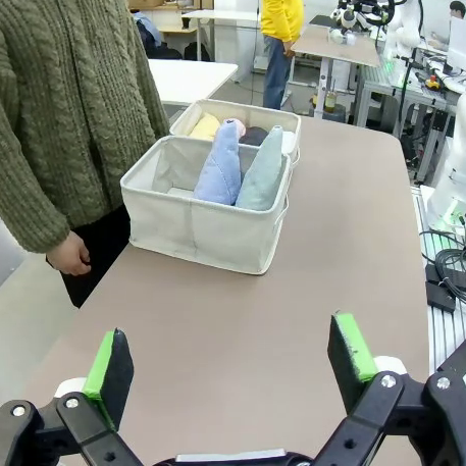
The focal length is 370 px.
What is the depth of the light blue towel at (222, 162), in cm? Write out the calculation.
Real span ≈ 6.4 cm
Endpoints: (208, 157), (239, 169)
Apparent span = sqrt((239 - 208)^2 + (169 - 157)^2) = 33 px
Distance from the camera = focal length * real span / apparent span = 370 * 6.4 / 33 = 71.8 cm
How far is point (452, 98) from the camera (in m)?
1.955
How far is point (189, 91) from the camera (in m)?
1.479
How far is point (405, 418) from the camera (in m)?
0.086
